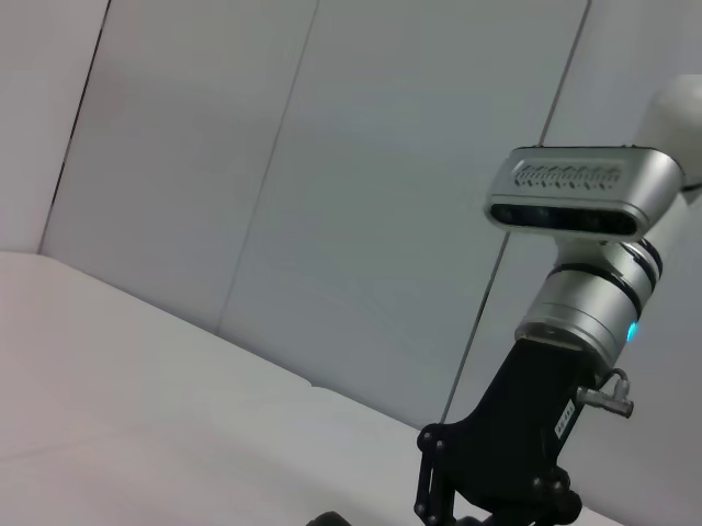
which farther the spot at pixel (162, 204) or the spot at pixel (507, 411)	the spot at pixel (162, 204)
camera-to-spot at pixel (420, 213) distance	35 inches
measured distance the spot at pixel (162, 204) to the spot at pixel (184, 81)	8 inches
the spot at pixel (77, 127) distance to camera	43 inches
